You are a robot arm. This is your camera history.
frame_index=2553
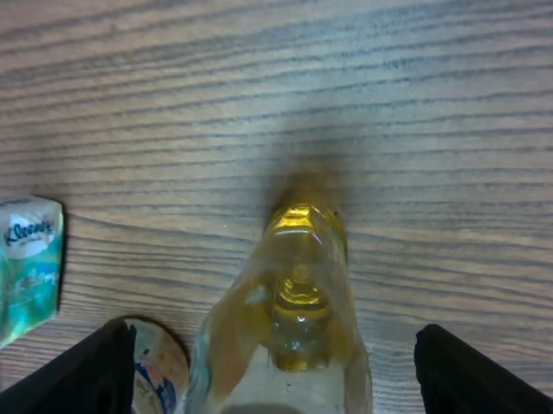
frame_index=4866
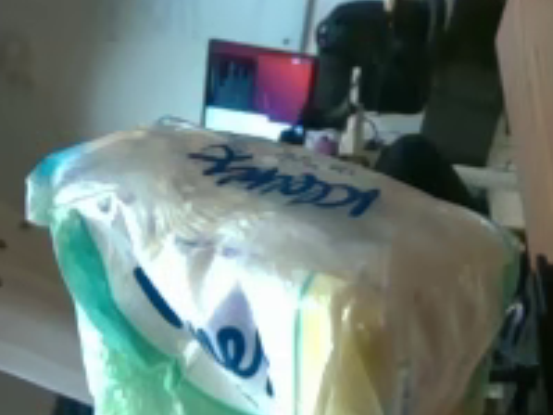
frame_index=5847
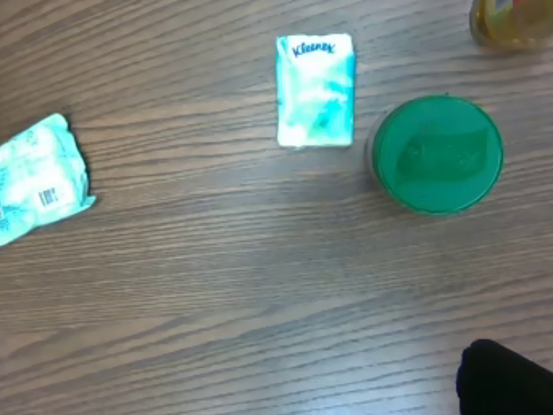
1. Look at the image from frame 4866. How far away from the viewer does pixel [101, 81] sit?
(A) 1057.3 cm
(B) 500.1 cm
(B) 500.1 cm
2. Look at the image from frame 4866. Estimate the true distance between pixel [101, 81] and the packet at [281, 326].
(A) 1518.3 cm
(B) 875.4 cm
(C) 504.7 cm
(C) 504.7 cm
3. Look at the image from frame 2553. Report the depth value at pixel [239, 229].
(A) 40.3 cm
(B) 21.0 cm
(B) 21.0 cm
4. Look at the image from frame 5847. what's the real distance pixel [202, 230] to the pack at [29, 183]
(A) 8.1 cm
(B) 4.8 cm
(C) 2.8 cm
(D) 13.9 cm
(D) 13.9 cm
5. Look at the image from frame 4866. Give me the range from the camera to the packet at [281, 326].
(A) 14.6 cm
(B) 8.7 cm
(B) 8.7 cm
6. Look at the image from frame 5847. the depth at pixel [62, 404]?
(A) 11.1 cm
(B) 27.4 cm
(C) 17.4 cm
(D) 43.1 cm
(D) 43.1 cm
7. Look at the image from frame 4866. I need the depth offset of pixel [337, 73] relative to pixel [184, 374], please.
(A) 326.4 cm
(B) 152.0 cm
(A) 326.4 cm
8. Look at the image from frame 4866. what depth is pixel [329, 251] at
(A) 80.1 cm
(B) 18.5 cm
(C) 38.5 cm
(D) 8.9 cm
(D) 8.9 cm
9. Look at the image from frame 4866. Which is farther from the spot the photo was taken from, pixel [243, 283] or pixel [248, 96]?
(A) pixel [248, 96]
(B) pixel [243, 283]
(A) pixel [248, 96]
